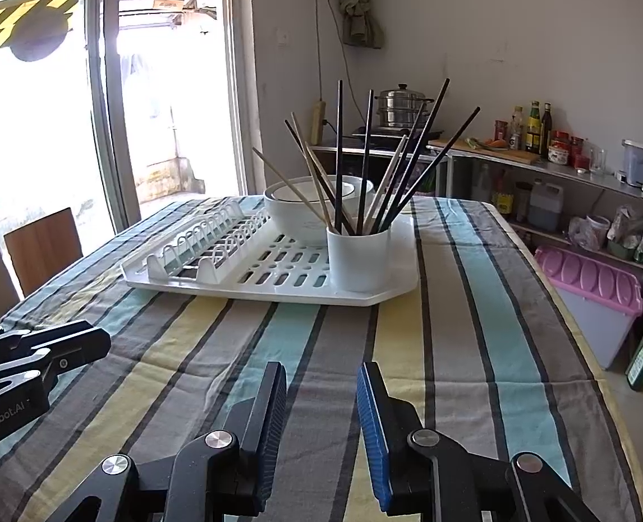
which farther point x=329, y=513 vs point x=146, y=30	point x=146, y=30
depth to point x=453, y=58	4.9 ft
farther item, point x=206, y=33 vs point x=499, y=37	point x=206, y=33
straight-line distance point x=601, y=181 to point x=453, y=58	3.3 ft
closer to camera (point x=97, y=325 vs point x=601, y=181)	point x=97, y=325
